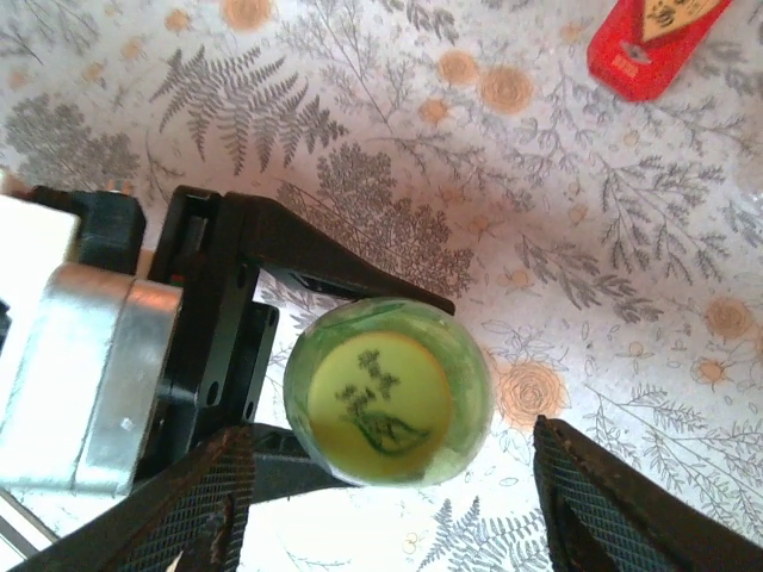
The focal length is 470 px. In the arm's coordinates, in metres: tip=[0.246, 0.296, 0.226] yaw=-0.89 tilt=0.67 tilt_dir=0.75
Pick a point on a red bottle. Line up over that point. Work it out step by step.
Red bottle: at (647, 38)
Where the gripper would land: (395, 437)
Offset right in the picture ≈ 0.150 m
Offset up in the picture ≈ 0.216 m
Picture right, in the arm's axes = (cos(yaw), sin(yaw)) = (cos(-0.89), sin(-0.89)) = (0.629, -0.777)
Picture up, in the arm's axes = (-sin(yaw), cos(yaw)) = (0.777, 0.629)
Move = offset right × picture right + offset up × picture up = 0.150 × (0.629, -0.777) + 0.216 × (0.777, 0.629) = (0.262, 0.019) m
Goal = tip + move = (0.246, 0.296) + (0.262, 0.019) = (0.508, 0.315) m
Length of the move = √(0.262² + 0.019²) = 0.263 m
Lined up before moving (within 0.02 m)? 0.263 ≥ 0.02, so no
